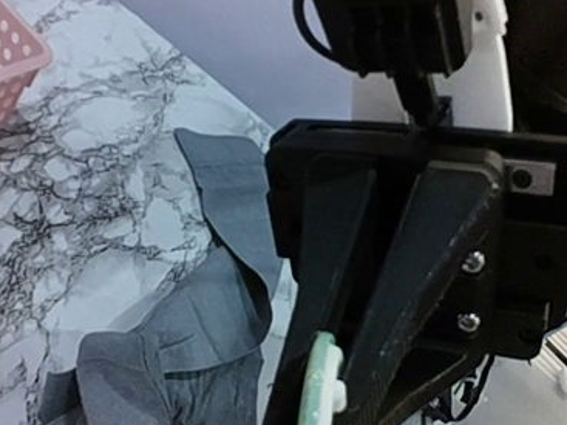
the surface at (305, 62) or the surface at (149, 110) nearer camera: The surface at (149, 110)
depth to the surface at (351, 385): 0.100 m
nearer to lens (the surface at (353, 64) / the surface at (277, 274)): The surface at (353, 64)
camera-to-surface at (360, 141) distance: 0.149 m
